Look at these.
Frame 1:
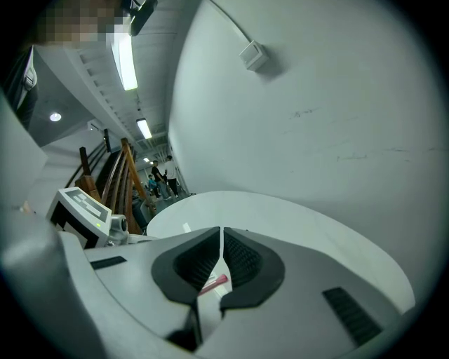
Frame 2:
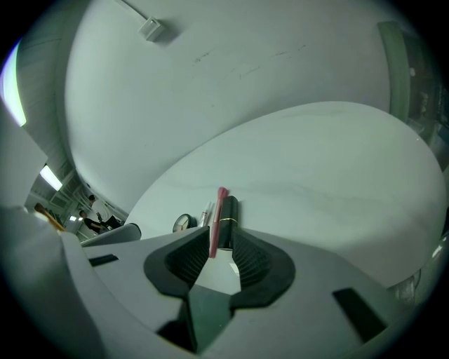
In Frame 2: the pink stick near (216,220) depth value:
6.2 inches
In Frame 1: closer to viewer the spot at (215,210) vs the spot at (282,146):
The spot at (282,146)
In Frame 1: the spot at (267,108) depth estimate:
13.5 inches
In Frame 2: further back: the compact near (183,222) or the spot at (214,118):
The spot at (214,118)
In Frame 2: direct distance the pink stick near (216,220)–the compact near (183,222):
2.8 inches
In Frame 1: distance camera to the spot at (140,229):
71.1 inches
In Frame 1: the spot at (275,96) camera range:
11.7 inches
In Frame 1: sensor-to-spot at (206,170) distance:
44.6 inches
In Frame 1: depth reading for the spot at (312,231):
8.7 inches
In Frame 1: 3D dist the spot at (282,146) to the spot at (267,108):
6.1 inches
